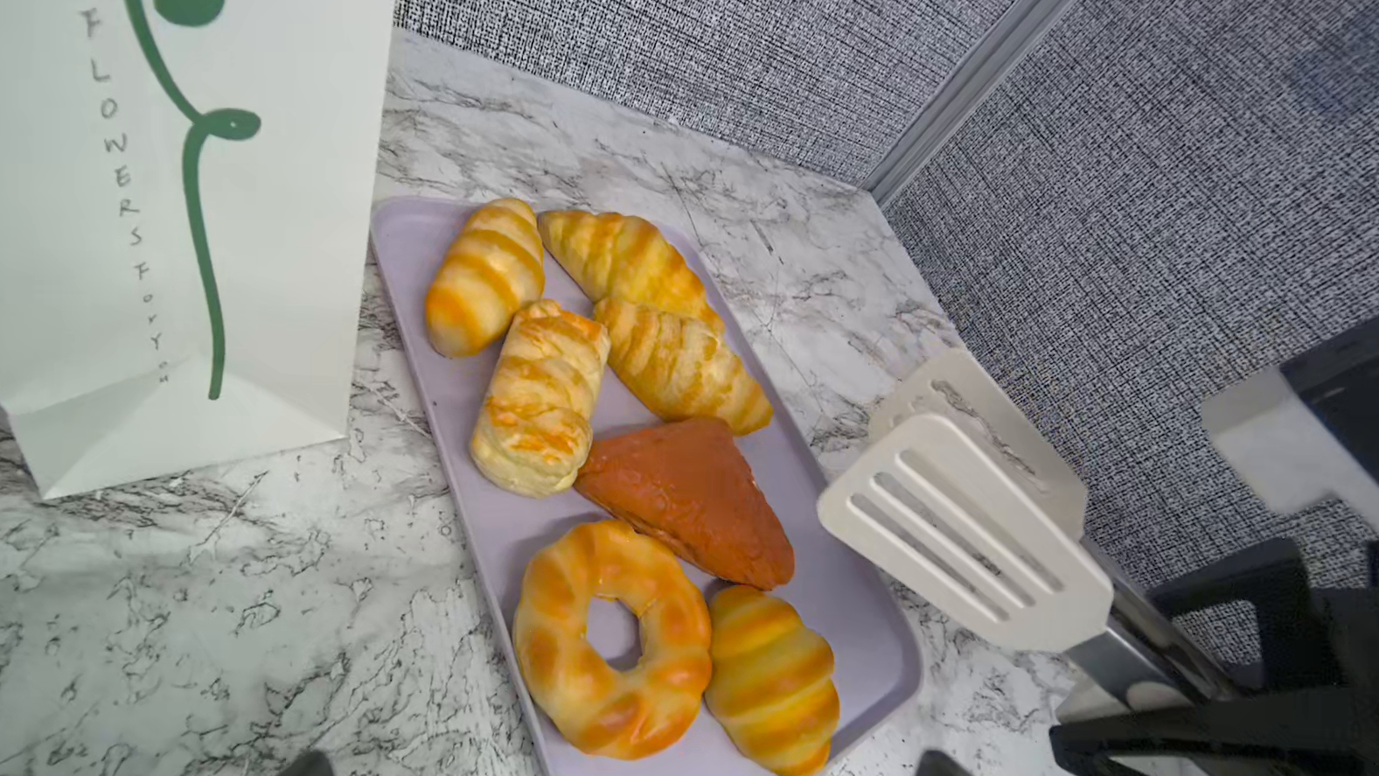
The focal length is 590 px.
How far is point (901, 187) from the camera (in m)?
0.832
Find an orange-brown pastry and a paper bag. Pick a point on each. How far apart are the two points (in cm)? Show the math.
Orange-brown pastry: at (666, 478), depth ≈ 32.2 cm
Paper bag: at (113, 77), depth ≈ 14.6 cm
Offset in the image plane ≈ 18.3 cm
Depth offset = 32.2 − 14.6 = 17.6 cm
Straight-line distance = √(offset in the image plane² + depth offset²) = √(18.3² + 17.6²) = 25.4 cm
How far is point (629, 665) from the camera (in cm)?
29.6
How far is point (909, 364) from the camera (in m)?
0.614
